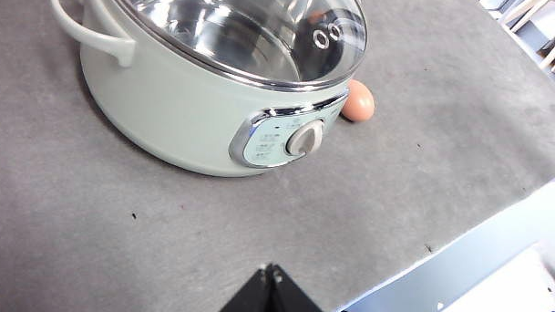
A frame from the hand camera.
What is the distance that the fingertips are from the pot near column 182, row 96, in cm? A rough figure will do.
About 21 centimeters.
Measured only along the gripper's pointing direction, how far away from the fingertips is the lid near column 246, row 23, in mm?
The lid near column 246, row 23: 387 millimeters.
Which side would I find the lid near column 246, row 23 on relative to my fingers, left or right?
Left, that's it.
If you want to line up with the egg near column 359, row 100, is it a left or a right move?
Right, no doubt.
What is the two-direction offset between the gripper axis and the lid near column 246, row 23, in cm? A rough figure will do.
Shift 3 centimeters left and 9 centimeters up.
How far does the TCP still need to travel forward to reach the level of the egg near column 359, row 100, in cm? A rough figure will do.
The egg near column 359, row 100 is 41 centimeters ahead.
